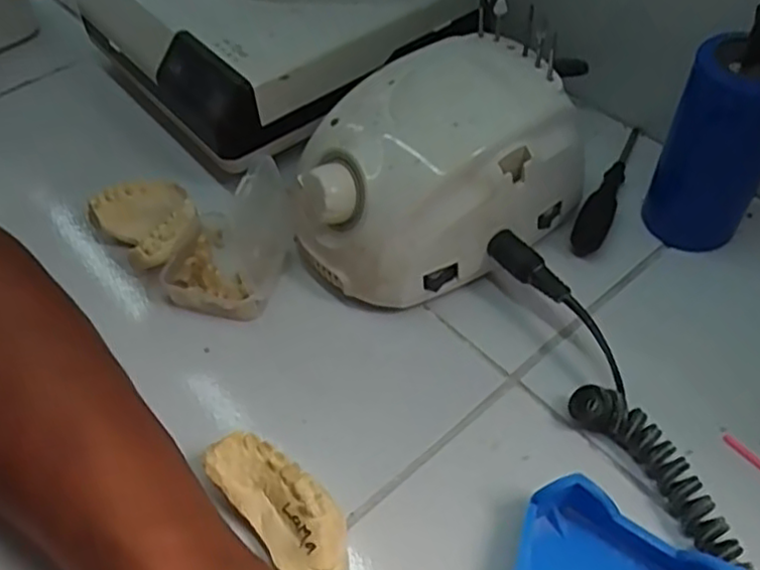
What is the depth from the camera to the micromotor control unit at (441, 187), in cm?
35.6
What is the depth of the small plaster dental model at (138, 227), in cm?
37.2
